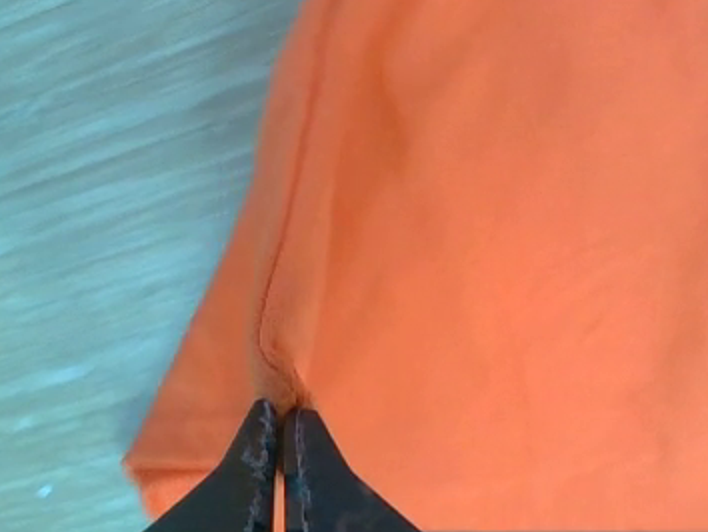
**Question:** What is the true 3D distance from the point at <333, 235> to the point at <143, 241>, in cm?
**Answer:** My estimate is 6 centimeters.

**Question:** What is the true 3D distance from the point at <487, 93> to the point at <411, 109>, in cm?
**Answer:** My estimate is 2 centimeters.

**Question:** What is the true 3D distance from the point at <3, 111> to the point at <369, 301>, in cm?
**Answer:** My estimate is 12 centimeters.

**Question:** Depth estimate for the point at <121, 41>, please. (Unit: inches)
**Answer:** It's about 8 inches away.

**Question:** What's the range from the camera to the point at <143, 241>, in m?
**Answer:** Depth: 0.23 meters.

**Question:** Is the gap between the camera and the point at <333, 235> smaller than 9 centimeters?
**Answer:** No

